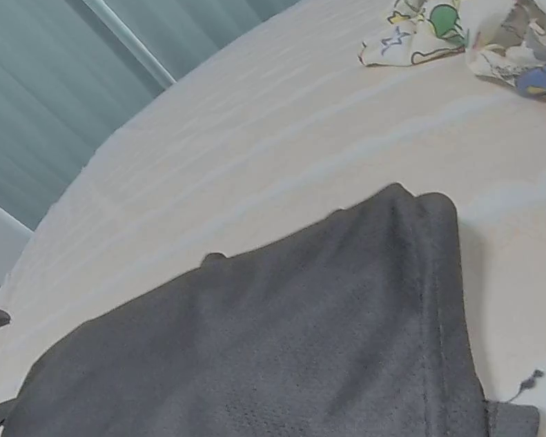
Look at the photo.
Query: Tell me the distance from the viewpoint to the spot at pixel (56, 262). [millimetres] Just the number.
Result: 555
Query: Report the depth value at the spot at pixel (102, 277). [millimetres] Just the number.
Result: 343
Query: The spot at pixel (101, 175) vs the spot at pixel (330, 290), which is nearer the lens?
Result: spot at pixel (330, 290)
